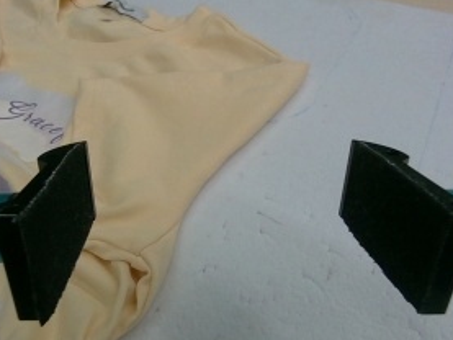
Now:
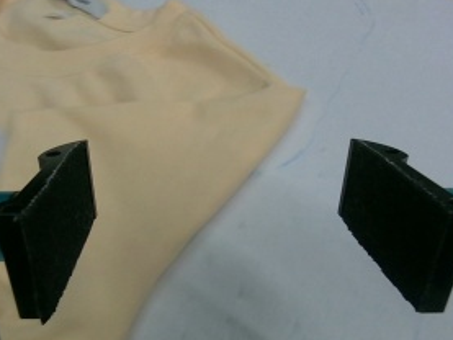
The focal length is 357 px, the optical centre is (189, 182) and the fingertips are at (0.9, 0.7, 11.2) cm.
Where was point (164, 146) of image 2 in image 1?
[201, 99]
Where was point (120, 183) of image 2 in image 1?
[167, 124]
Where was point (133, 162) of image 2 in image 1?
[176, 110]
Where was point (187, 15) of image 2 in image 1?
[214, 16]
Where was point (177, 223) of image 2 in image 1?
[215, 147]
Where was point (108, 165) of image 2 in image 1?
[157, 113]
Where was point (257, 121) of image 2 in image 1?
[273, 83]
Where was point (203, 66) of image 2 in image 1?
[228, 49]
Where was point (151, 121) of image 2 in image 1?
[189, 84]
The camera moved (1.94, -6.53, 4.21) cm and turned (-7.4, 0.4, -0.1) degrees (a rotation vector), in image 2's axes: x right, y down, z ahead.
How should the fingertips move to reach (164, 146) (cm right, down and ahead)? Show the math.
In image 1: (201, 99)
Lens distortion: small
Corrected for the turn = (201, 99) rotated by (7.4, -0.4, 0.1) degrees = (199, 49)
Disparity in y = 49 − 146 = -97 px
Pixels from centre = 49 − 182 = -133 px
Depth = (focal length × move down − pixels from centre × move ahead) / disparity = (357 × (-6.53) − (-133) × 4.21) / (-97) = (-2331.21 − (-559.93)) / (-97) = -1771.28 / (-97) = 18.3 cm
Right of the camera = (x − centre x) × depth / focal length = (164 − 189) × 18.3 / 357 = -1.3 cm
Down from the camera = (y − centre y) × depth / focal length = (146 − 182) × 18.3 / 357 = -1.8 cm
From the fingertips = (right, down, depth) − fingertips = (-1.3, -1.8, 18.3) − (0.9, 0.7, 11.2) = (-2.2, -2.5, 7.1) cm
Between the fingers? no
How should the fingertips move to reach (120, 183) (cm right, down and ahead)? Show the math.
In image 1: (167, 124)
Lens distortion: small
Corrected for the turn = (167, 124) rotated by (7.4, -0.4, 0.1) degrees = (164, 75)
Disparity in y = 75 − 183 = -108 px
Pixels from centre = 75 − 182 = -107 px
Depth = (focal length × move down − pixels from centre × move ahead) / disparity = (357 × (-6.53) − (-107) × 4.21) / (-108) = (-2331.21 − (-450.47)) / (-108) = -1880.74 / (-108) = 17.4 cm
Right of the camera = (x − centre x) × depth / focal length = (120 − 189) × 17.4 / 357 = -3.4 cm
Down from the camera = (y − centre y) × depth / focal length = (183 − 182) × 17.4 / 357 = 0.0 cm
From the fingertips = (right, down, depth) − fingertips = (-3.4, 0.0, 17.4) − (0.9, 0.7, 11.2) = (-4.3, -0.7, 6.2) cm
Between the fingers? no
